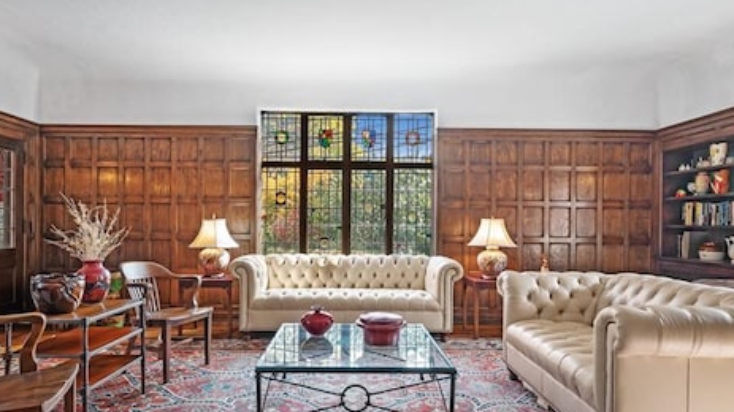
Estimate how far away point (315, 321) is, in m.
3.32
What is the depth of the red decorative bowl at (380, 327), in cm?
316.6
